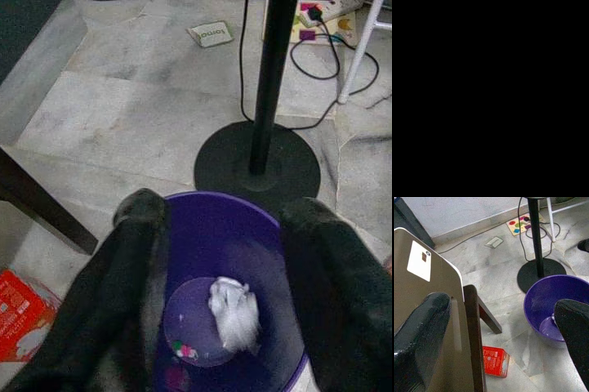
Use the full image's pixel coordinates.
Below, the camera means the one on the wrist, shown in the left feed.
> What size is the crumpled white tissue at (234,315) along its longest edge? [inches] Roughly is fine. Leave out the unit.
5
